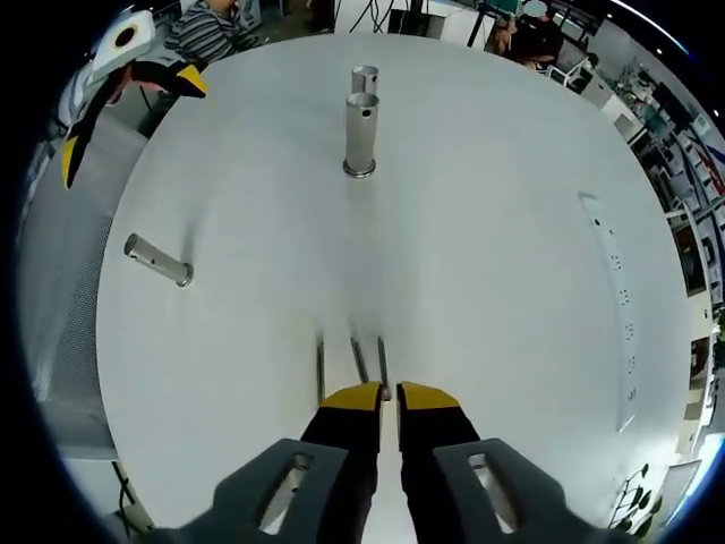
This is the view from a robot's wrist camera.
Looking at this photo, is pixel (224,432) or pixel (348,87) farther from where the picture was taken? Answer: pixel (348,87)
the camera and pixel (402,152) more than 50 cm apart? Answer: no
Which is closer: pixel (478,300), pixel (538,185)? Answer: pixel (478,300)
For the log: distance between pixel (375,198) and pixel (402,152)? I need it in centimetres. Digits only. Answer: 5.6
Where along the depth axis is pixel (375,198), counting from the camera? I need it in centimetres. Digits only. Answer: 16.7
